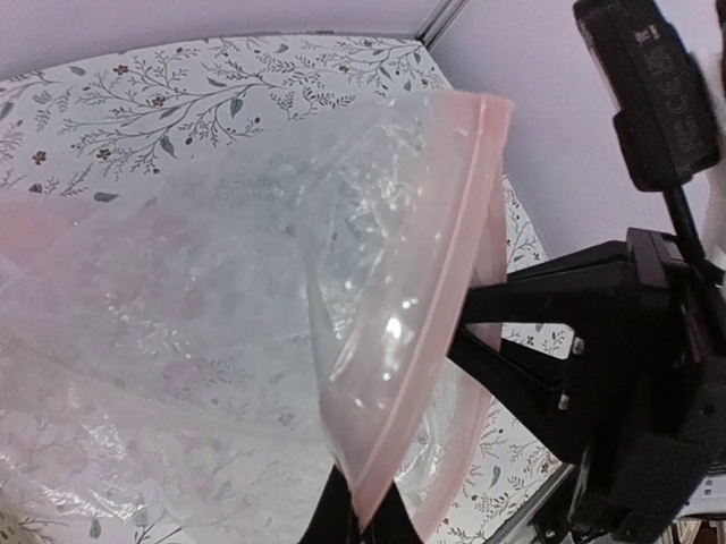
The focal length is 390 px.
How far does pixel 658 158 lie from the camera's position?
0.229 feet

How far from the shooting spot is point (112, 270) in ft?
0.971

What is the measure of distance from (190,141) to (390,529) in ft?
1.324

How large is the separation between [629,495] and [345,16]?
0.650 meters

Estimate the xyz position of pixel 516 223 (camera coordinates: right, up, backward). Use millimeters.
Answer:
(231, 64, -535)

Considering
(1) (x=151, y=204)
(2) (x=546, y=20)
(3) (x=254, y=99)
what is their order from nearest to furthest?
(1) (x=151, y=204)
(3) (x=254, y=99)
(2) (x=546, y=20)

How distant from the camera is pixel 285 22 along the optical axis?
18.98 inches

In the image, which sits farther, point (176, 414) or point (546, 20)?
point (546, 20)

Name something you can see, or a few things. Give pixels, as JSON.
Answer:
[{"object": "pale pink zipper", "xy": [437, 295]}]

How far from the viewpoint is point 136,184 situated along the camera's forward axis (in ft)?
1.080

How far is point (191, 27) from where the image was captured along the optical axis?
409mm

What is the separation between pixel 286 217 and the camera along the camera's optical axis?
15.16 inches

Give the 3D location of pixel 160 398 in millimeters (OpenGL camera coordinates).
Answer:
(-166, -109, -281)

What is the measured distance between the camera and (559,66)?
47.8 centimetres

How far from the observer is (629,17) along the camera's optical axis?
0.061m

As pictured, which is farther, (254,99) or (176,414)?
(254,99)

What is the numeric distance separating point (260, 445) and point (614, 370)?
0.960 ft

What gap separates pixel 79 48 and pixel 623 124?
53.7 cm
